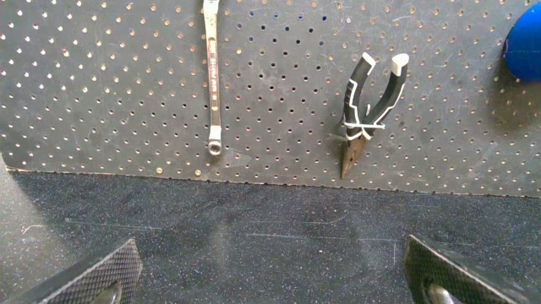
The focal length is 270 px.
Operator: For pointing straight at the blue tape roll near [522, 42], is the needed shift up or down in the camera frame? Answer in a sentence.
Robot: To point straight at the blue tape roll near [522, 42], the robot's hand shifts in its camera picture up.
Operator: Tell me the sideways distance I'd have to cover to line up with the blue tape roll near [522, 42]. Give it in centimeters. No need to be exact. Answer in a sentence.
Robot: The lateral offset of the blue tape roll near [522, 42] from the gripper fingertips is 26 cm right.
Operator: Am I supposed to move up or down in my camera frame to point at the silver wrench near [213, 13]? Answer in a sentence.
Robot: To be aimed dead at the silver wrench near [213, 13], I should move in my camera view up.
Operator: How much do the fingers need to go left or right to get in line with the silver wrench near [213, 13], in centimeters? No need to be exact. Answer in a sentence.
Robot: I need to move sideways to line up with the silver wrench near [213, 13], and the move is 6 cm left.
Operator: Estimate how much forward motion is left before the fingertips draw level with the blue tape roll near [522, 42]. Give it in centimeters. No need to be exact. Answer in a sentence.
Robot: To be level with the blue tape roll near [522, 42], the gripper must still advance 24 cm.
